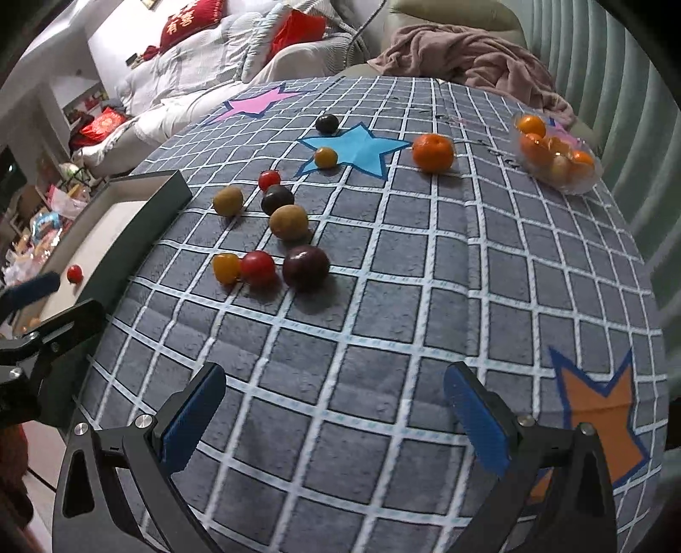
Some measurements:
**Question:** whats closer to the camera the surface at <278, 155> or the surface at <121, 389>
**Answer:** surface at <121, 389>

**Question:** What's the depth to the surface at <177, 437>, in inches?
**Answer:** 2.5

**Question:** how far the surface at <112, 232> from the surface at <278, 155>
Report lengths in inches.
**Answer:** 9.1

